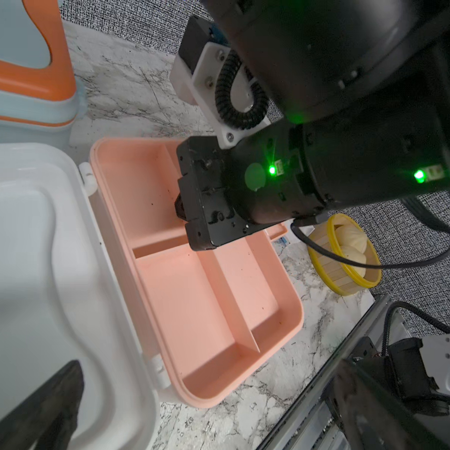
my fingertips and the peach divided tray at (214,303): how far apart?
167 mm
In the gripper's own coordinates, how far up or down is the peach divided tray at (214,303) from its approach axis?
94 mm down
